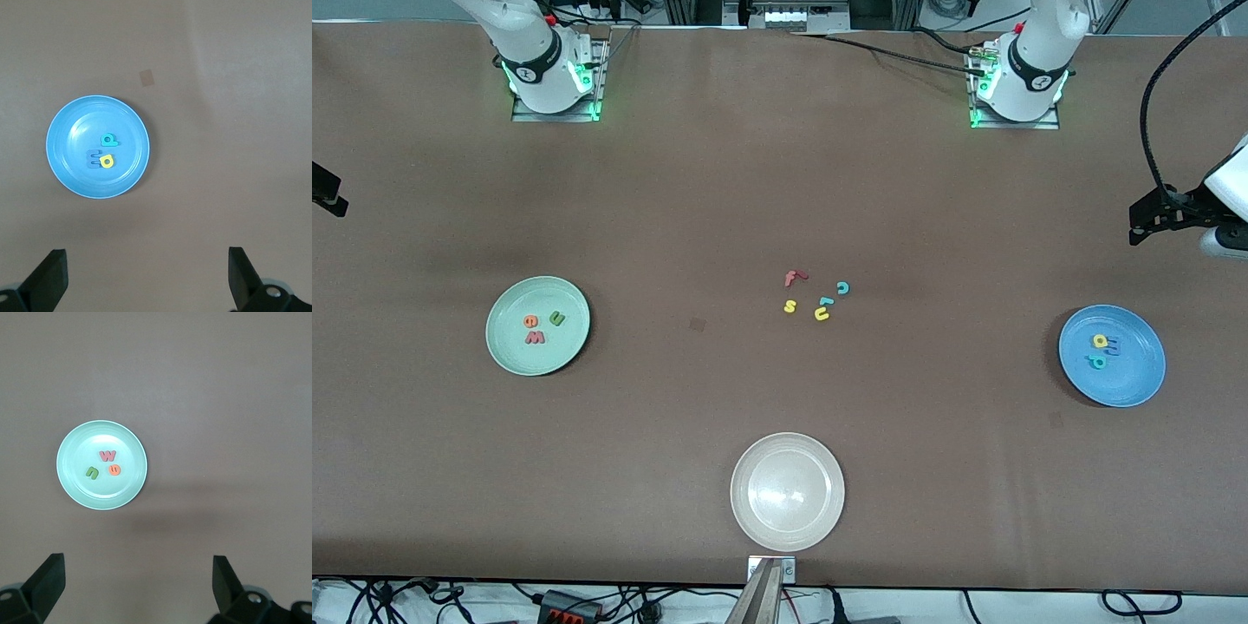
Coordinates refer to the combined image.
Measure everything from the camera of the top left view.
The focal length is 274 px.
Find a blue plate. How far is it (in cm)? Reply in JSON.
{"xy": [72, 153], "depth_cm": 53.8}
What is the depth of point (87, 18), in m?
0.516
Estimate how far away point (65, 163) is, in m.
0.535
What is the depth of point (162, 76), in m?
0.525
